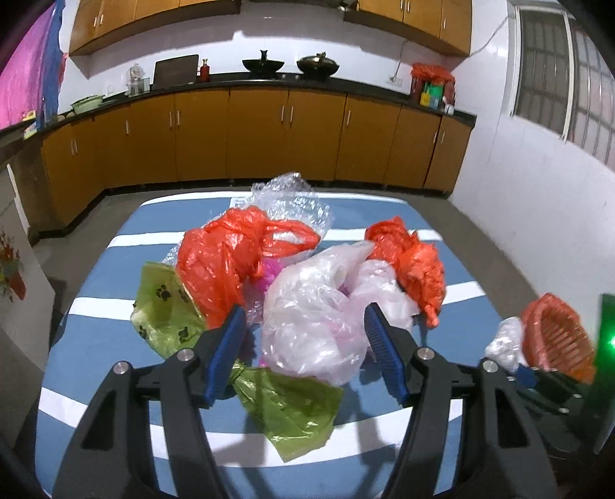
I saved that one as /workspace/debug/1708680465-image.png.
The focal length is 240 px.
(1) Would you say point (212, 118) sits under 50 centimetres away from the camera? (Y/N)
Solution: N.
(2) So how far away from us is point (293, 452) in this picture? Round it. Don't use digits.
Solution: Twelve centimetres.
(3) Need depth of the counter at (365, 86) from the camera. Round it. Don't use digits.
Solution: One hundred sixty-seven centimetres.
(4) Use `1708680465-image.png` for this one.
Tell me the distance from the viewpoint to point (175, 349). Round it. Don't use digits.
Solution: Seventeen centimetres.
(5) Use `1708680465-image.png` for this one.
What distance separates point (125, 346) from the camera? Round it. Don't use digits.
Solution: Sixteen centimetres.
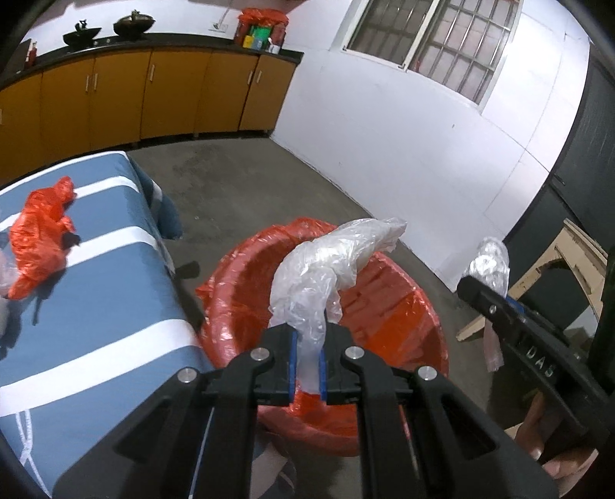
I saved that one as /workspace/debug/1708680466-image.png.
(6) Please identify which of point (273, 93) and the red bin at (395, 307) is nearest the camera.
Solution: The red bin at (395, 307).
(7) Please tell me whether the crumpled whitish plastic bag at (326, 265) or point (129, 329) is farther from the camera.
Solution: Point (129, 329).
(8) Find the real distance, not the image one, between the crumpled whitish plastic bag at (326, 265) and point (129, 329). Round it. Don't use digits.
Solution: Seventeen centimetres.
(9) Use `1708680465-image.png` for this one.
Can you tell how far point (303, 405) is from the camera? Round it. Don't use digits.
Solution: Thirteen centimetres.
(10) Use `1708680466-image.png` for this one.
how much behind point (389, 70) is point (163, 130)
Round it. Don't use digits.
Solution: Seventeen centimetres.
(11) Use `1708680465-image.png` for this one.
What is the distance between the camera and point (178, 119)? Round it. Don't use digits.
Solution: One hundred twenty-one centimetres.
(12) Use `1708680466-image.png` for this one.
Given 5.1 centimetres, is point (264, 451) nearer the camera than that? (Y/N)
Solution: N.
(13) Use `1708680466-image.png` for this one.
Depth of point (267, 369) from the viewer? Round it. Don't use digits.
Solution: Seven centimetres.
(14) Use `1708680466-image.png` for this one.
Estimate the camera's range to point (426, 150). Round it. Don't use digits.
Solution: One hundred twelve centimetres.
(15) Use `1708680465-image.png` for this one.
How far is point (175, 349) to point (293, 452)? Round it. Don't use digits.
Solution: Thirteen centimetres.
